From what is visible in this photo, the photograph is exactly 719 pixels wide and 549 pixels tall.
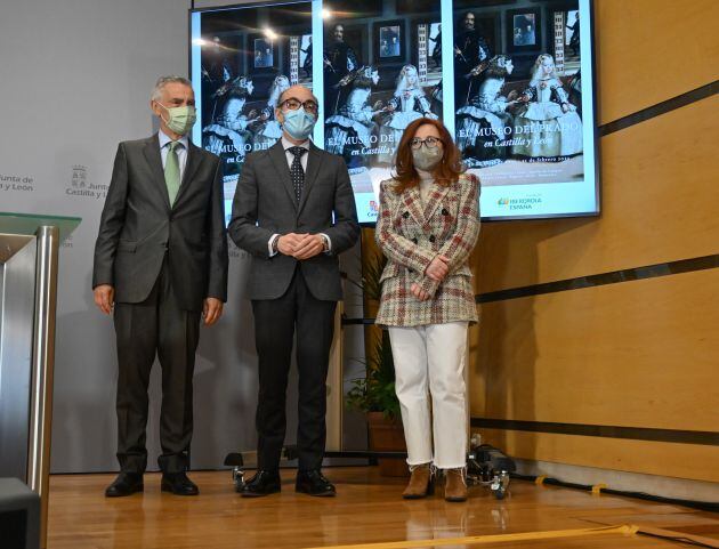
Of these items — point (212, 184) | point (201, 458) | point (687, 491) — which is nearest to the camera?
point (687, 491)

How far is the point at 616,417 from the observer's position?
3164 mm

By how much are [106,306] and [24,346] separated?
4.74 feet

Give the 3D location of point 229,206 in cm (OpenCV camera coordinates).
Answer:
(-54, -29, 374)

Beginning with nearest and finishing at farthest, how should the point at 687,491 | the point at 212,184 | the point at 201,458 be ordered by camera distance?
1. the point at 687,491
2. the point at 212,184
3. the point at 201,458

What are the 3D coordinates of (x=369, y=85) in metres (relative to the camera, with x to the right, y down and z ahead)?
(0.04, -0.77, 3.62)

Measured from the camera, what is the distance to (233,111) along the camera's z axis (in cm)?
376

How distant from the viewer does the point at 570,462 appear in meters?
3.41

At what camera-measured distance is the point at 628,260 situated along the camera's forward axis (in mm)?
3129

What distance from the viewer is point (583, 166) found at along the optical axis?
3287mm

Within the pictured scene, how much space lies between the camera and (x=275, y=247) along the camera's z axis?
3.04 m

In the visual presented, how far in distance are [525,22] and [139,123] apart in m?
1.81

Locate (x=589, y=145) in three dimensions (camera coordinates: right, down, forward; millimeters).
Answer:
(843, -473, 3281)

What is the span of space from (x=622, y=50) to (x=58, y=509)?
8.06 ft

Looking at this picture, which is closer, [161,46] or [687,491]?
[687,491]

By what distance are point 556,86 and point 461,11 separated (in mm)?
500

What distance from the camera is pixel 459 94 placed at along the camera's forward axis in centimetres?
349

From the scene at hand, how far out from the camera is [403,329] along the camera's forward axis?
3.08m

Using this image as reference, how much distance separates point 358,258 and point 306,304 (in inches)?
49.5

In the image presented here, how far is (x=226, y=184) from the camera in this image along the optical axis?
3.76m

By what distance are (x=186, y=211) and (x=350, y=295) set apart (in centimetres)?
129

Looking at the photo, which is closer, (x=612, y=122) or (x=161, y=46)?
(x=612, y=122)

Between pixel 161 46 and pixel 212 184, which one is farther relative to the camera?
pixel 161 46
